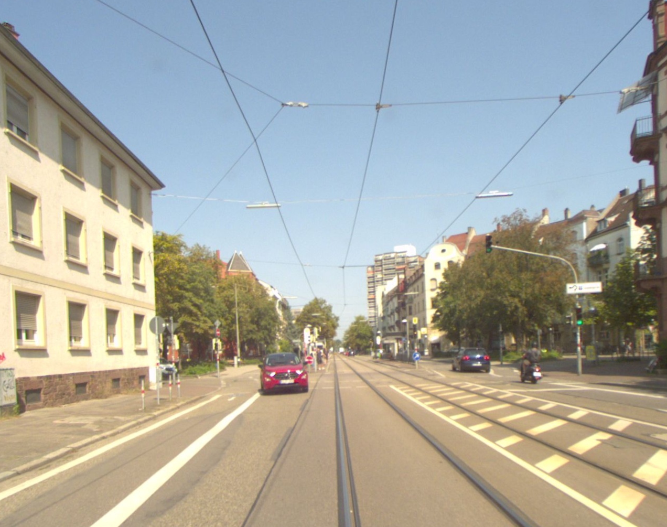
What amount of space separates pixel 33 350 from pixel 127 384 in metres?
5.95

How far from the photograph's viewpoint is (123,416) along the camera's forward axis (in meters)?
12.9

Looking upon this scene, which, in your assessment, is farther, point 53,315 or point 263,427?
point 53,315

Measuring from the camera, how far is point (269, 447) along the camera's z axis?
8.05 metres

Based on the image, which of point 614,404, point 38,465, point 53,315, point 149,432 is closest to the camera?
point 38,465

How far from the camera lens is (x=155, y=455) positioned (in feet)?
24.7

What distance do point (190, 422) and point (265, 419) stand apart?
194 centimetres

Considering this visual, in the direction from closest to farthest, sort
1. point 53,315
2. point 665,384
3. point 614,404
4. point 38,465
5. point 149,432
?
point 38,465
point 149,432
point 614,404
point 53,315
point 665,384

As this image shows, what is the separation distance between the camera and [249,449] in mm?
7842

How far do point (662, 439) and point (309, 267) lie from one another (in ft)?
55.0

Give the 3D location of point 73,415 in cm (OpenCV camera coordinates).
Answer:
(-761, 440, 1305)

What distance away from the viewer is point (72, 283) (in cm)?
1621

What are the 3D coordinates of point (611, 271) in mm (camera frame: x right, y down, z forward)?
(35452, 1518, 63548)

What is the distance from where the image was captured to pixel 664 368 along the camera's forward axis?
19311 millimetres

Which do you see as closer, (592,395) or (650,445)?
(650,445)

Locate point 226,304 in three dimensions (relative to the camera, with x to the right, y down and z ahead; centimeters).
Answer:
(-1241, 491, 5423)

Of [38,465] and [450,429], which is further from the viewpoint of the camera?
[450,429]

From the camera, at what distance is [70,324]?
16.0 metres

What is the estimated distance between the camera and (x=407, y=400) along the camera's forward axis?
15.7 m

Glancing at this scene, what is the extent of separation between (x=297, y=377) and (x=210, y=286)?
37895mm

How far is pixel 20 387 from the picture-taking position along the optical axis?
1263 centimetres

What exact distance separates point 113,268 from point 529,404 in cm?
1648

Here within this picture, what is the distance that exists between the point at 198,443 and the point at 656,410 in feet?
35.3
